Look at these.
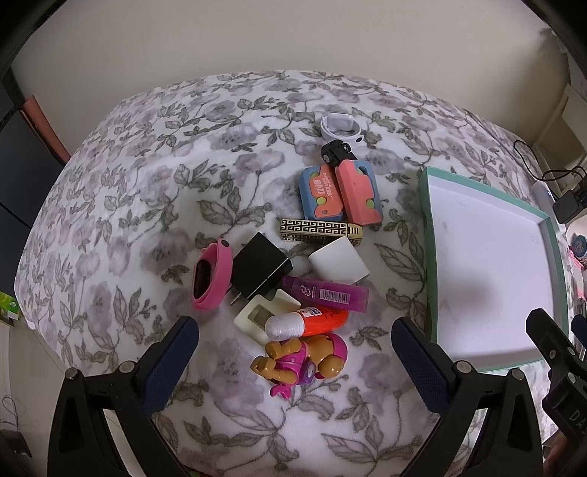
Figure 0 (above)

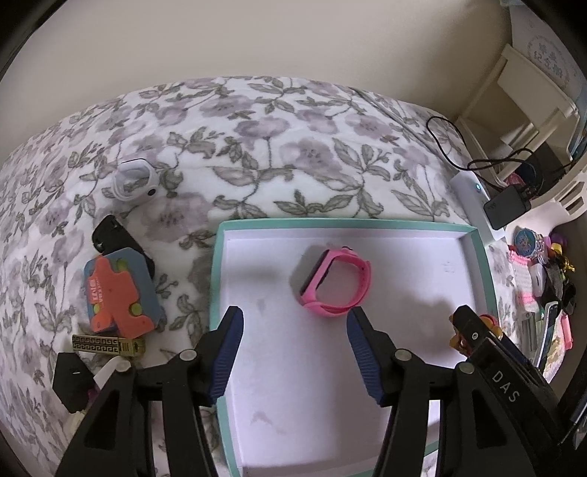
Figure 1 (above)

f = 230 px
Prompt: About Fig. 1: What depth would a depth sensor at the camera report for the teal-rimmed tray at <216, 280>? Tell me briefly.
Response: Somewhere near 16.0 centimeters.

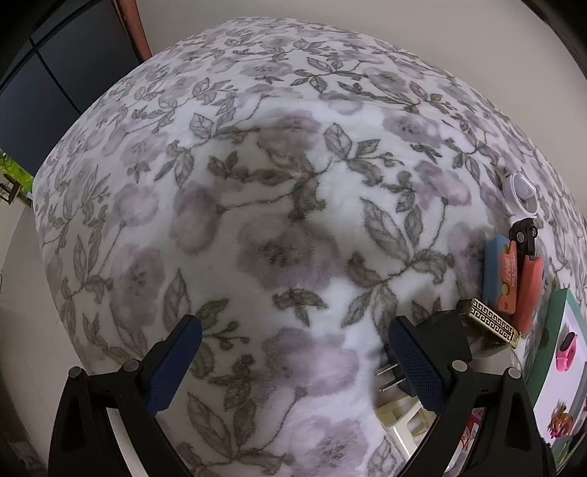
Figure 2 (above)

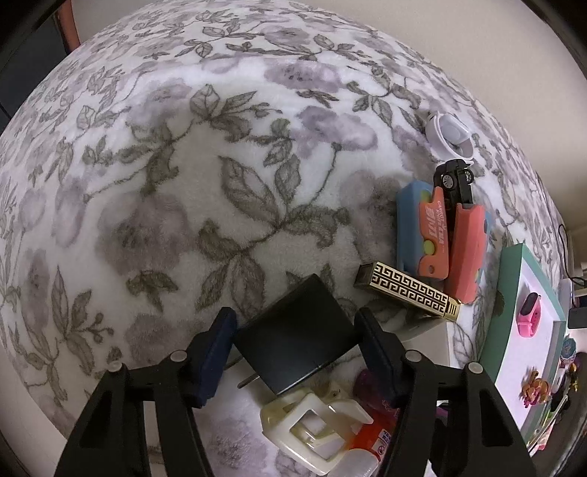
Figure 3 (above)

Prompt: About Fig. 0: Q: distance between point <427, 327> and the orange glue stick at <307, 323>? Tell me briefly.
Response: Straight line: 12.7 centimeters.

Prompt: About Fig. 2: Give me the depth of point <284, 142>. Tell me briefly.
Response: Roughly 19.8 centimeters from the viewpoint.

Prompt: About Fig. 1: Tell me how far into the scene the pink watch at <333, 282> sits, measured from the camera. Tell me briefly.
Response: 19.7 centimeters, roughly.

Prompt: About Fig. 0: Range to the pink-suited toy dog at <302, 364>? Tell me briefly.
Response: Looks like 14.3 centimeters.

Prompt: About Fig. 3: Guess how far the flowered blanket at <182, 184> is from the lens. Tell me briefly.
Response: Maybe 13.4 centimeters.

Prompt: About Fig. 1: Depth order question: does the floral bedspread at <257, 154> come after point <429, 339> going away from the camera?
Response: yes

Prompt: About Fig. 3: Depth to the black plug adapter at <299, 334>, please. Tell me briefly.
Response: That's 10.1 centimeters.

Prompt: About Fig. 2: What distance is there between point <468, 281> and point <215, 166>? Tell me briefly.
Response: I get 24.3 centimeters.

